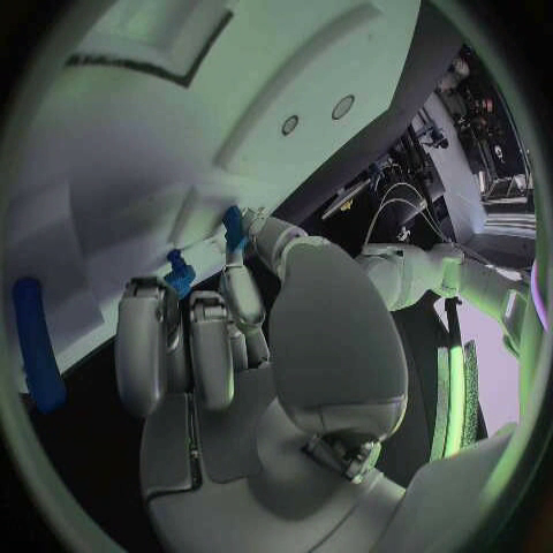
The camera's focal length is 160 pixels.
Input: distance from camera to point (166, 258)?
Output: approximately 12.6cm
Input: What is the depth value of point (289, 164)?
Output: approximately 12.8cm
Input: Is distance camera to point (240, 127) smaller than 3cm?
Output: no
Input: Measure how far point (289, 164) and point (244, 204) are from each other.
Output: approximately 5.2cm
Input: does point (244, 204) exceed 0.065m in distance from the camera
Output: yes
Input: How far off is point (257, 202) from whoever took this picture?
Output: approximately 15.5cm
